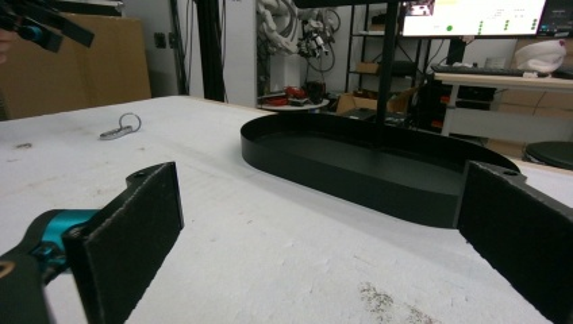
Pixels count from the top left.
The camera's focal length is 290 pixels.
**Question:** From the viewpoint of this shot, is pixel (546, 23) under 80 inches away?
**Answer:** Yes.

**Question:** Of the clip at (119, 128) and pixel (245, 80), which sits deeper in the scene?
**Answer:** pixel (245, 80)

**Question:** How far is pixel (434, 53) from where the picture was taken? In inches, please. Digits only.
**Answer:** 112.4

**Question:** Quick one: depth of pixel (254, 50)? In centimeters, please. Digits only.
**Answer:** 286.7

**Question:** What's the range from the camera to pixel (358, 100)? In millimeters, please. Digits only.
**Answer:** 2833

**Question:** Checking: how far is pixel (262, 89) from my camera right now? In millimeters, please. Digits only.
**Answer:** 3357

